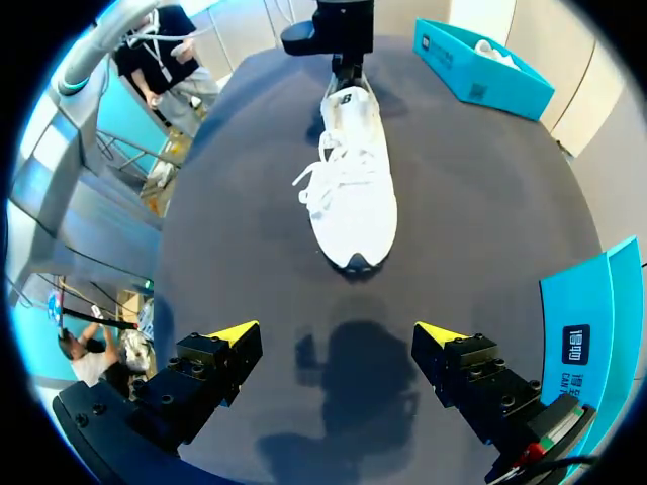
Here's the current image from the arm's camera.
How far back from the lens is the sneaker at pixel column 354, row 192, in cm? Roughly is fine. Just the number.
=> 20
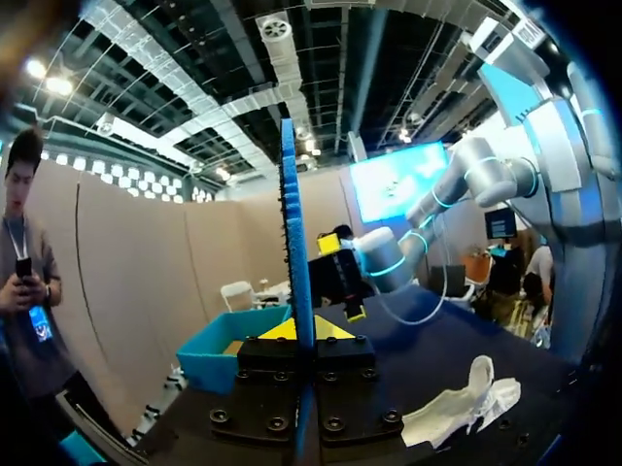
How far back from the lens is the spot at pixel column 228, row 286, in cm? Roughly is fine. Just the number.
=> 246
